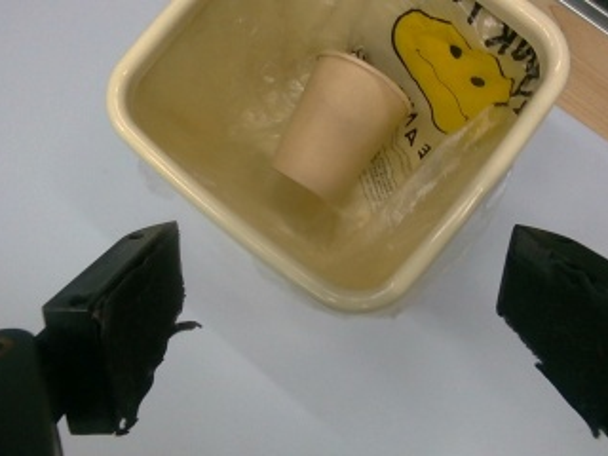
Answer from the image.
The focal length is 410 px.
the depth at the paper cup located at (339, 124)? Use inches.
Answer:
10.0
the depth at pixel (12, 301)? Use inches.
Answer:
11.9
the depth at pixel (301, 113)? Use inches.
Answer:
10.4
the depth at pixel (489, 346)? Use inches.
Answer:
11.8
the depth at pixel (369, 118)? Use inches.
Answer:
10.0
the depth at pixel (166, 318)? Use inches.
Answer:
3.4
